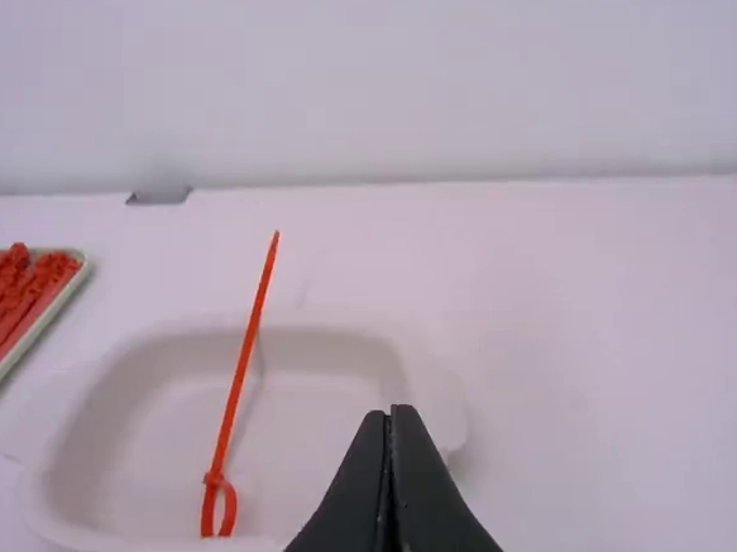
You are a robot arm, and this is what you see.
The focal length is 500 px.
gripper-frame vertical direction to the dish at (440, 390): Down.
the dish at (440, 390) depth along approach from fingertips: 150 mm.
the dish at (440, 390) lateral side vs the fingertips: Right.
